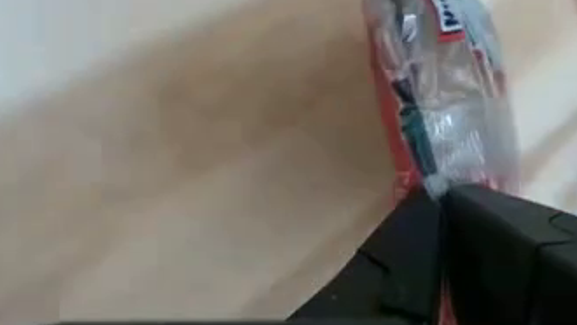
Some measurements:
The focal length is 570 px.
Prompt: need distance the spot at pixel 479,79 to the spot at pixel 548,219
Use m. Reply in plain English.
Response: Just about 0.043 meters.

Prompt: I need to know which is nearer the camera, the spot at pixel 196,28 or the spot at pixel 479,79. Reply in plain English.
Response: That would be the spot at pixel 479,79.

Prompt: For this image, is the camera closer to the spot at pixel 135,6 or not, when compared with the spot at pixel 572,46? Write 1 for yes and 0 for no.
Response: 1

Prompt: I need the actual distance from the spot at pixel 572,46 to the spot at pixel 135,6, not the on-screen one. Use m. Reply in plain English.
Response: My estimate is 0.235 meters.

